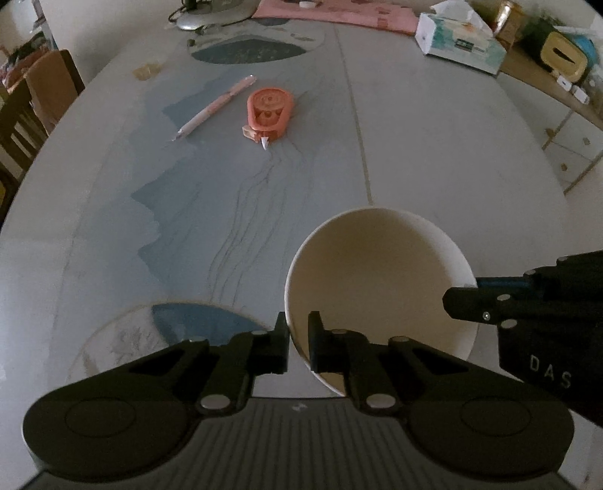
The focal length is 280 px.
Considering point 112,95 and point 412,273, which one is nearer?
point 412,273

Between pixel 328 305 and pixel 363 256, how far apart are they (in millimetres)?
38

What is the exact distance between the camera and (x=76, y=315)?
0.620 feet

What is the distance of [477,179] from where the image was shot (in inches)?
10.09

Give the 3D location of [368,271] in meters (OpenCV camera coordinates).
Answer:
(0.045, 0.013, 0.177)

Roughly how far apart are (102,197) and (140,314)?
141 mm

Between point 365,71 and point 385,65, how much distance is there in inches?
1.78

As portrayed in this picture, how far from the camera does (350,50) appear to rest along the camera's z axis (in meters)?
0.360

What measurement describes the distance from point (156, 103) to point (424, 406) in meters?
0.402

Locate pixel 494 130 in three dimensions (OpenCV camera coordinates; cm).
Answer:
(27.4, -16.9, 29.7)

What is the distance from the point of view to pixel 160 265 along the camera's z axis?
0.691ft

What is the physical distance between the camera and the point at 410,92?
31.5cm

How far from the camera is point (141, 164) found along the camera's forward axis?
256 millimetres

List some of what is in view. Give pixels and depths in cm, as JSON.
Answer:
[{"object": "bowl", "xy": [380, 279], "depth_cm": 17.8}]

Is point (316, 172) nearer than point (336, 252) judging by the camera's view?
No

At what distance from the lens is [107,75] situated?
0.355 m

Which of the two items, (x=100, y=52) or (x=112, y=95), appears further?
(x=100, y=52)

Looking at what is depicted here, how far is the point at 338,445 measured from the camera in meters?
0.046
